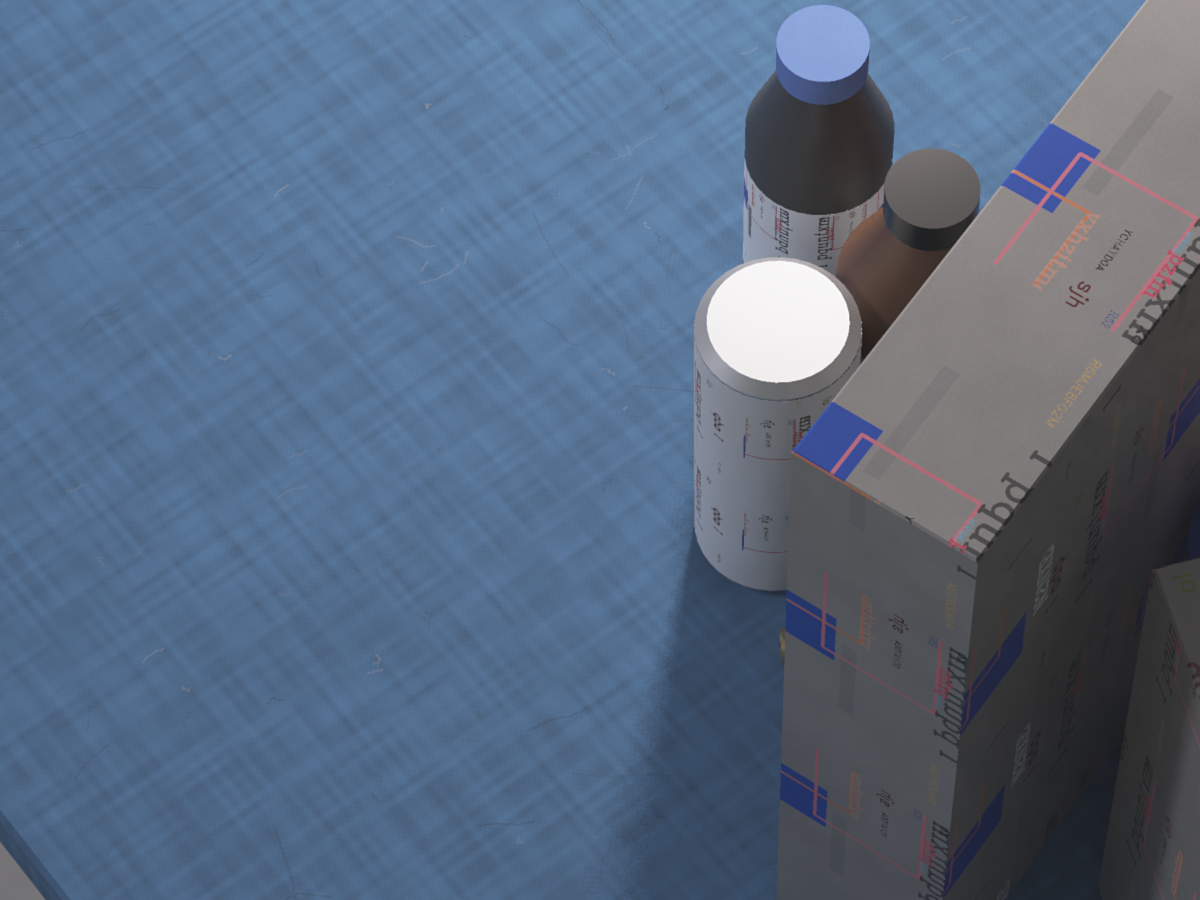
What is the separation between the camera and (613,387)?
5.402 ft

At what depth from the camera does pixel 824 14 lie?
1.53 meters

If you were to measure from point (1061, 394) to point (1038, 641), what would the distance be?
11.4cm

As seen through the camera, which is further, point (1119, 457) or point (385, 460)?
point (385, 460)

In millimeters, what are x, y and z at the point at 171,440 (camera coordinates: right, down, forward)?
(-148, -3, 1639)

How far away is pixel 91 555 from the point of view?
1617mm

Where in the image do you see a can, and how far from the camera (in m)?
(762,404), 1.495 m

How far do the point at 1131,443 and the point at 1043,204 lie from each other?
3.07 inches

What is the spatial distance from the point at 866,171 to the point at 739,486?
0.11m

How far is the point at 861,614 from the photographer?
1.34 meters

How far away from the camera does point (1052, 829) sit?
1553 millimetres

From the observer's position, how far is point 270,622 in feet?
5.26

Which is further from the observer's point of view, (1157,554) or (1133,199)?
(1157,554)

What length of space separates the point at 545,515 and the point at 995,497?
0.36m

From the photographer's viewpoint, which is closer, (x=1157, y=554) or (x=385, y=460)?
(x=1157, y=554)

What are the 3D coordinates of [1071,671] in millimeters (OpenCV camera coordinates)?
(144, 68, 1451)

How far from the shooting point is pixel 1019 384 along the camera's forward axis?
1.30m

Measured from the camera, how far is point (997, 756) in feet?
4.67
